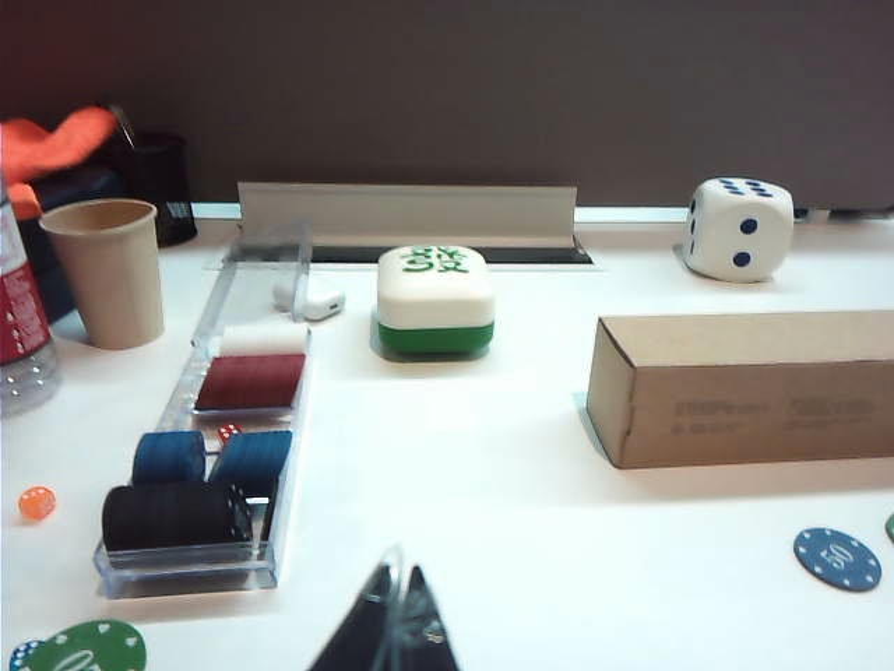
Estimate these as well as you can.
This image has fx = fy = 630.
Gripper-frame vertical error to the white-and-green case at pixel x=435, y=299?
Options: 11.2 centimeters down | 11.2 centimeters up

11.2 centimeters down

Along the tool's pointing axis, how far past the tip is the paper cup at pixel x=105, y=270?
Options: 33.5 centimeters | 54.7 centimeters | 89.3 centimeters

33.5 centimeters

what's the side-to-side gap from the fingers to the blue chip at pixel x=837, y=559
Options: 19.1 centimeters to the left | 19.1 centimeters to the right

19.1 centimeters to the right

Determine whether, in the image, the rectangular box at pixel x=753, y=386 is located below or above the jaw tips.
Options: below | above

above

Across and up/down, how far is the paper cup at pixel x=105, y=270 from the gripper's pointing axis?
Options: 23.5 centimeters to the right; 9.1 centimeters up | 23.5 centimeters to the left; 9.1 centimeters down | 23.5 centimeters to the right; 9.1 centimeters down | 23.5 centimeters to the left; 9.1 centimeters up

23.5 centimeters to the left; 9.1 centimeters down

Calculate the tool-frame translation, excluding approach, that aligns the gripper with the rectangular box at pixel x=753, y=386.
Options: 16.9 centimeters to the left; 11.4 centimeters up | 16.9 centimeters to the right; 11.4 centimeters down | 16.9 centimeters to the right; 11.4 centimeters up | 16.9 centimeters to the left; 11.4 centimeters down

16.9 centimeters to the right; 11.4 centimeters down

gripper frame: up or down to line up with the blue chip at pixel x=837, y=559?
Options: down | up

down

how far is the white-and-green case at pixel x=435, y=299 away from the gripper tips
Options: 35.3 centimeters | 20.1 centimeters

35.3 centimeters

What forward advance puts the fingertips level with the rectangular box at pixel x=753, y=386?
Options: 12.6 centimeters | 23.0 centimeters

23.0 centimeters

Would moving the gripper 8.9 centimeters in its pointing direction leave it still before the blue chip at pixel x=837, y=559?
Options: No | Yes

Yes

